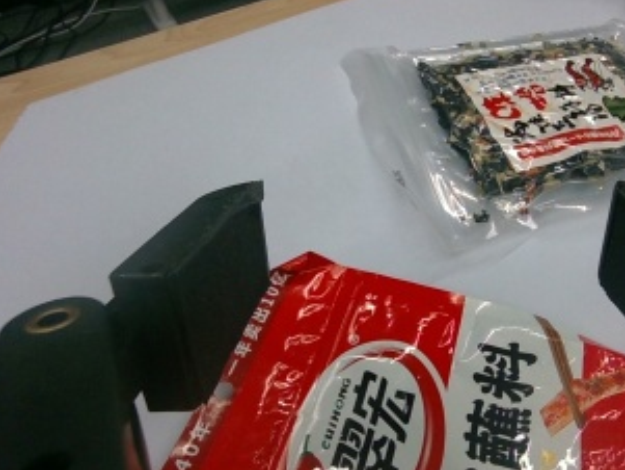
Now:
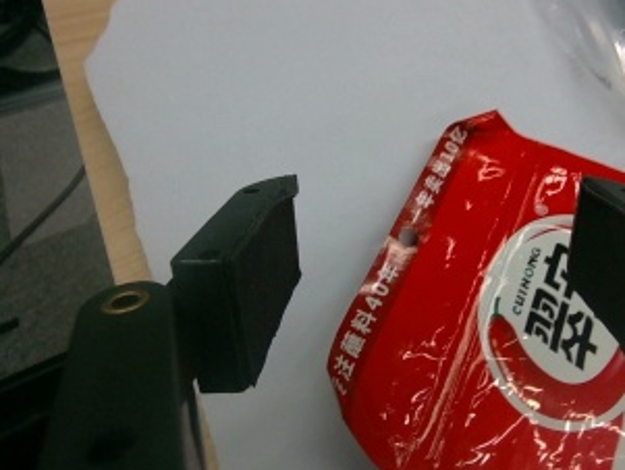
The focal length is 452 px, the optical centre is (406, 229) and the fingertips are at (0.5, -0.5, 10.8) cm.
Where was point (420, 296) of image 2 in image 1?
[230, 449]
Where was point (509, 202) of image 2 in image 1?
[326, 336]
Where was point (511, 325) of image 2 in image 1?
[319, 461]
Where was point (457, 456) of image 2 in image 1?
out of view
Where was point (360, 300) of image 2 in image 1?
[170, 464]
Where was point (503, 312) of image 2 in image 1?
[312, 449]
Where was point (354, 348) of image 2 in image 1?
out of view
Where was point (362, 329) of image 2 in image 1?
out of view
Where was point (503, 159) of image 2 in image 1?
[322, 293]
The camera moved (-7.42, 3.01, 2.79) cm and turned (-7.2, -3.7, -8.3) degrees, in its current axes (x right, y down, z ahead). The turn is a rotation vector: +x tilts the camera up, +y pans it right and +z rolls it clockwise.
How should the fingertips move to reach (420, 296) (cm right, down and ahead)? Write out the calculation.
Match in image 1: (230, 449)
Lens distortion: small
With the camera's turn undone = (230, 449) rotated by (7.2, 3.7, 8.3) degrees = (246, 355)
Shift in x = 246 - 420 = -174 px
Pixels from centre = 246 - 406 = -160 px
Depth = (focal length * move right - pixels from centre * move ahead) / shift = (452 * (-7.42) - (-160) * 2.79) / (-174) = (-3353.84 - (-446.4)) / (-174) = -2907.44 / (-174) = 16.7 cm
Right of the camera = (x - centre x) * depth / focal length = (420 - 406) * 16.7 / 452 = 0.5 cm
Down from the camera = (y - centre y) * depth / focal length = (296 - 229) * 16.7 / 452 = 2.5 cm
From the fingertips = (right, down, depth) - fingertips = (0.5, 2.5, 16.7) - (0.5, -0.5, 10.8) = (0.0, 3.0, 5.9) cm
If I closed now, would that point be between the fingertips? no
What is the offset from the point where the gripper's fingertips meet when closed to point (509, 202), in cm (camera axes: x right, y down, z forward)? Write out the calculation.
Match in image 1: (326, 336)
Lens distortion: small
With the camera's turn undone = (326, 336) rotated by (7.2, 3.7, 8.3) degrees = (347, 267)
Shift in x = 347 - 509 = -162 px
Pixels from centre = 347 - 406 = -59 px
Depth = (focal length * move right - pixels from centre * move ahead) / shift = (452 * (-7.42) - (-59) * 2.79) / (-162) = (-3353.84 - (-164.61)) / (-162) = -3189.23 / (-162) = 19.7 cm
Right of the camera = (x - centre x) * depth / focal length = (509 - 406) * 19.7 / 452 = 4.5 cm
Down from the camera = (y - centre y) * depth / focal length = (202 - 229) * 19.7 / 452 = -1.2 cm
From the fingertips = (right, down, depth) - fingertips = (4.5, -1.2, 19.7) - (0.5, -0.5, 10.8) = (4.0, -0.7, 8.9) cm
If I closed now, would that point be between the fingertips? no
